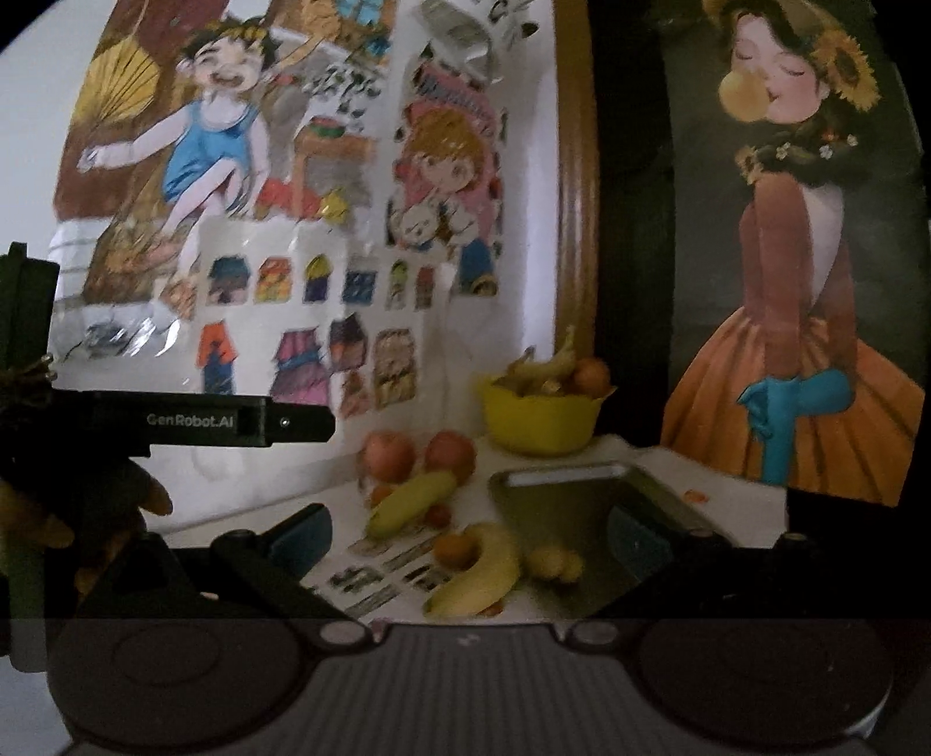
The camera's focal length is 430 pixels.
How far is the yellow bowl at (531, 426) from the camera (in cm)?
63.9
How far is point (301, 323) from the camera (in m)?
0.435
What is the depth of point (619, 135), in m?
0.790
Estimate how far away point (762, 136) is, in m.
0.602
